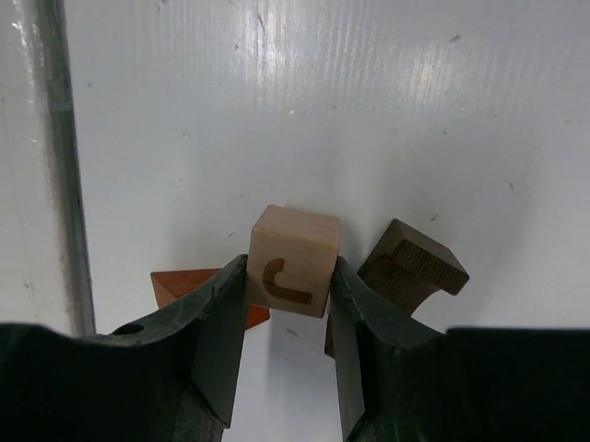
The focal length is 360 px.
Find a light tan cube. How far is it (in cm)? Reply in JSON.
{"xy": [293, 251], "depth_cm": 12.1}
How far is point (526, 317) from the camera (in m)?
0.164
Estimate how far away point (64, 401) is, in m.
0.040
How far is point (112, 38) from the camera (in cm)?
15.4
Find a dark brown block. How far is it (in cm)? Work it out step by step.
Location: (415, 267)
Edge pixels: (376, 245), (439, 289)
Span in pixels = sqrt((439 - 376)**2 + (289 - 245)**2) = 77 px
Actual span ~ 3.2 cm
Distance from the camera = focal length * actual span / span in pixels = 360 * 3.2 / 77 = 15.0 cm
